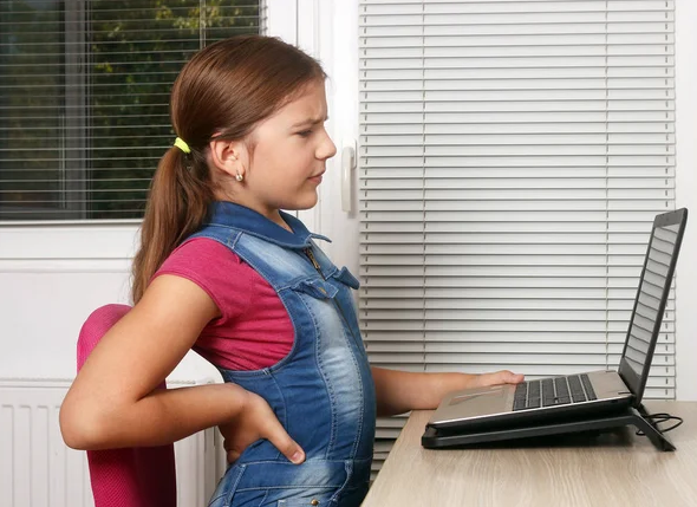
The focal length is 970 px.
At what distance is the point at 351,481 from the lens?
1234 millimetres

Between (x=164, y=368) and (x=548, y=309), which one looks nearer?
(x=164, y=368)

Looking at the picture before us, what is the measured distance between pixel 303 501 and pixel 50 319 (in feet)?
4.07

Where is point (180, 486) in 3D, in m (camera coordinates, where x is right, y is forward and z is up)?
(-0.35, 2.03, -0.49)

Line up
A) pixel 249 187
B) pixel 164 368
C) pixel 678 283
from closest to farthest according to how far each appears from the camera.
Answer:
pixel 164 368, pixel 249 187, pixel 678 283

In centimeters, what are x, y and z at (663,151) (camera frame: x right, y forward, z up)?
(70, 215, 23)

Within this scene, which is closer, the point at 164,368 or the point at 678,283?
the point at 164,368

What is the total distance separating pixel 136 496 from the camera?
1032mm

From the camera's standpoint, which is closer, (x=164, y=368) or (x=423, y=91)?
(x=164, y=368)

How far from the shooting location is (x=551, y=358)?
218cm

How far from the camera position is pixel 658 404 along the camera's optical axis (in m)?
1.45

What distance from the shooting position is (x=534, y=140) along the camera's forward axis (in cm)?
216

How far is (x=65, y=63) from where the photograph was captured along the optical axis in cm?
235

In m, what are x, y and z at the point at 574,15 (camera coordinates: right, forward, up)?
(0.50, 2.15, 0.53)

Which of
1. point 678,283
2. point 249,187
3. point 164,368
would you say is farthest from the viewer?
point 678,283

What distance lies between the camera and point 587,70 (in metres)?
2.15

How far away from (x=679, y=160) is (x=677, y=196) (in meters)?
0.08

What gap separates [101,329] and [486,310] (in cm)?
126

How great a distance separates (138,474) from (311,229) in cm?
123

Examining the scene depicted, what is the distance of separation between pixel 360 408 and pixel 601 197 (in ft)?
3.64

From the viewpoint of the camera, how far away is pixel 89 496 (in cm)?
206

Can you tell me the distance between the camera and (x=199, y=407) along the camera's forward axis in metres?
1.10

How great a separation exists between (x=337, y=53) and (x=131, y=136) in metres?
0.54
